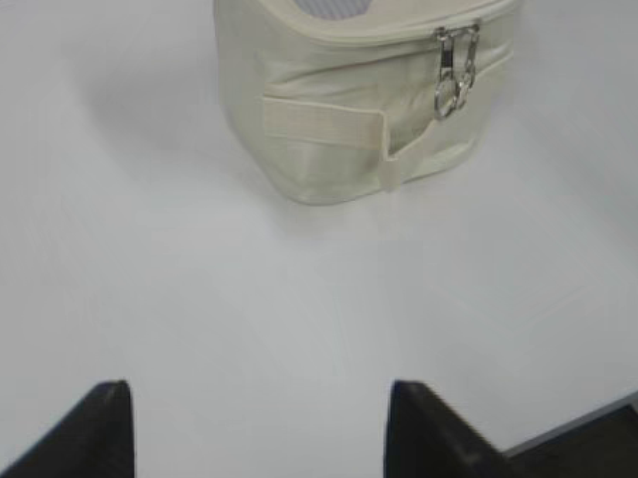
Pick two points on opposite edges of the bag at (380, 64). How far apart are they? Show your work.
Physical size ≈ 18.3 cm
Edge pixels: (218, 64), (505, 64)
Size in pixels = 505 - 218 = 287 px
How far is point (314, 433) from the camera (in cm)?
36.7
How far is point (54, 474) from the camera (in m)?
0.086
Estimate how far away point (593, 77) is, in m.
0.557
